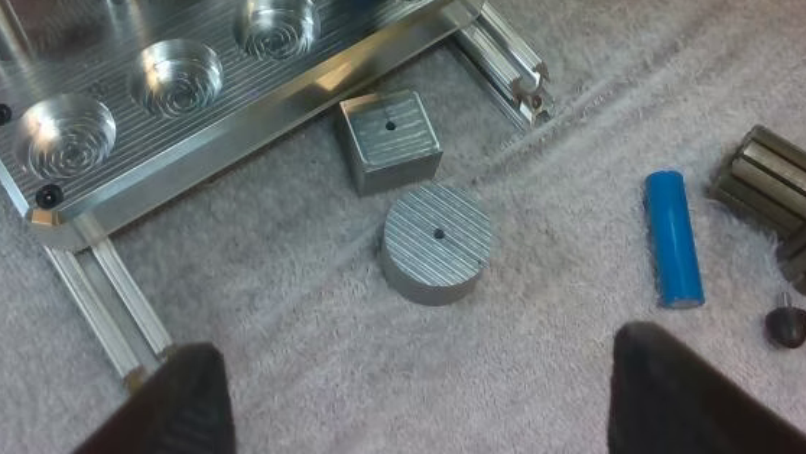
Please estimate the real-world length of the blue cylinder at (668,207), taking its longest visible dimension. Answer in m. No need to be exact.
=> 0.07 m
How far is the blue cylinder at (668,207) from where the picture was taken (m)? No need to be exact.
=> 0.42 m
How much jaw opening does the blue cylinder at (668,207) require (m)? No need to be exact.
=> 0.02 m
